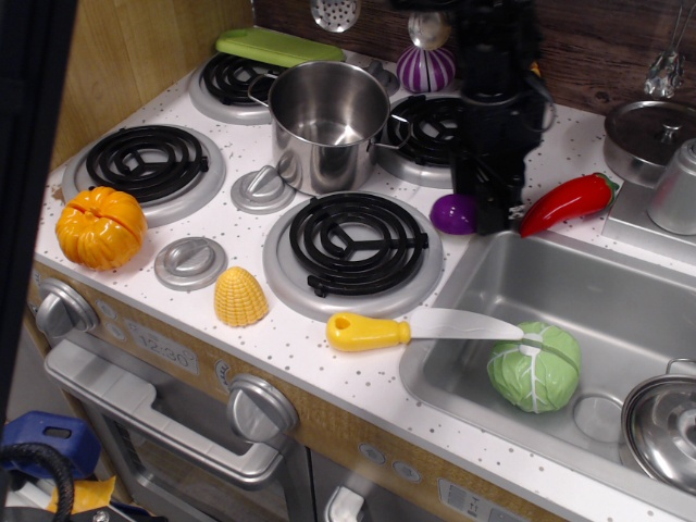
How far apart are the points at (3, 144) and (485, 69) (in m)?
0.321
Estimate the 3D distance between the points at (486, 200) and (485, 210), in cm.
0.9
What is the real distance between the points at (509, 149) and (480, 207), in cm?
4.4
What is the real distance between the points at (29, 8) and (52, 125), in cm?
2.9
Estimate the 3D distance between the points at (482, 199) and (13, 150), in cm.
34.9
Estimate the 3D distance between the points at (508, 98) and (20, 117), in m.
0.327
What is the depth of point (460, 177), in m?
0.509
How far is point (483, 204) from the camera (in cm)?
46.1
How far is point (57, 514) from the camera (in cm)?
26.8
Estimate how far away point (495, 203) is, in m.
0.459
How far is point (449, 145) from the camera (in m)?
0.495
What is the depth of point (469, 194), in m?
0.524
